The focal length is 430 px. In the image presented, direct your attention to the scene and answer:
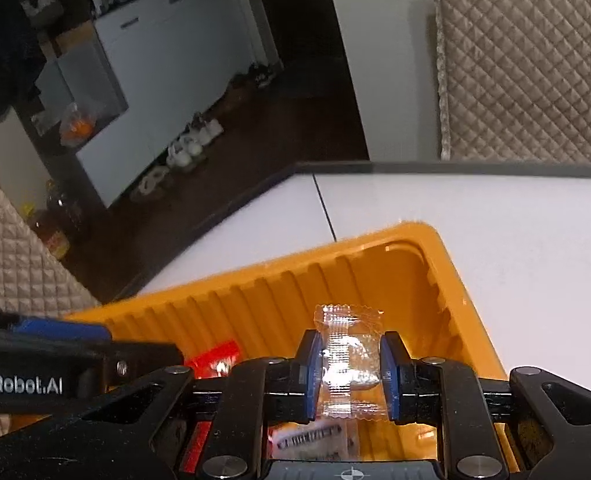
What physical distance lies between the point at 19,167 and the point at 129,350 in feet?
7.259

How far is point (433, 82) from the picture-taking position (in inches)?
44.93

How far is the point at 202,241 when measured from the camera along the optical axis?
0.398m

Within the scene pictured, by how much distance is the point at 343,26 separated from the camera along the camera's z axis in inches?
44.41

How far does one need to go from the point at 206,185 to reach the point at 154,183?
31.1 cm

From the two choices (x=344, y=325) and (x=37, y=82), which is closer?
(x=344, y=325)

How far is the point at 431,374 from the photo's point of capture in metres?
0.095

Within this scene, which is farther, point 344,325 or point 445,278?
point 445,278

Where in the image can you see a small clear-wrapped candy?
[350,347]

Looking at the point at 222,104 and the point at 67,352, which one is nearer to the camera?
the point at 67,352

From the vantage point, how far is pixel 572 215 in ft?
0.932

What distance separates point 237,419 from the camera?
2.84 inches

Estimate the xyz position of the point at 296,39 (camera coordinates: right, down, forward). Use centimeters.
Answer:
(-1.9, -139.4, 280.8)

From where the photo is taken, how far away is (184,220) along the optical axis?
6.145 feet

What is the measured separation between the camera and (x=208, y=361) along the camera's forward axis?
248mm

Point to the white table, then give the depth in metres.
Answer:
(585, 254), 0.255 metres

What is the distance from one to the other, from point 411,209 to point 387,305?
0.126 meters

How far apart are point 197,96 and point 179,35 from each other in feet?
1.265

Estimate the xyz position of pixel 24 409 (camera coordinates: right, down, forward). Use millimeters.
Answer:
(-88, 53, 111)
